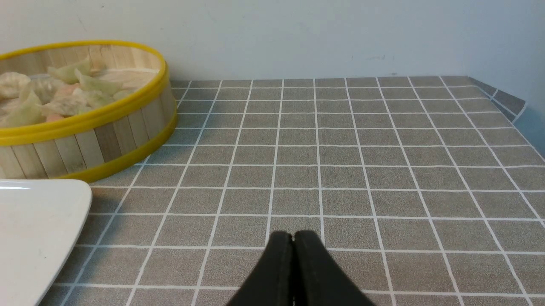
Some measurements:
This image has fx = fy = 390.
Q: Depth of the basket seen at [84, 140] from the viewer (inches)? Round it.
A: Somewhere near 15 inches.
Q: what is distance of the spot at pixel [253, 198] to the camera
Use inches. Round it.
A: I'd say 15 inches.
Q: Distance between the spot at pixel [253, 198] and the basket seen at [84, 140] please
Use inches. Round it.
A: It's about 7 inches.
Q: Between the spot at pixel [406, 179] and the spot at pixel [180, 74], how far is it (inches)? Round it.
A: I'd say 15 inches.
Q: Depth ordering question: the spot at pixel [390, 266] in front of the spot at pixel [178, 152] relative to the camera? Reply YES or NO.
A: YES.
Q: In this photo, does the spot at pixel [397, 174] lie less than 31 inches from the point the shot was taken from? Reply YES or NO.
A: YES.
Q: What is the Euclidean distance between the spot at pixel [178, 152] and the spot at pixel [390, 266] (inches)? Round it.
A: Straight line: 10 inches.
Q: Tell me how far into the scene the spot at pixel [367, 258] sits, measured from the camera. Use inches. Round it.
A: I'd estimate 12 inches.
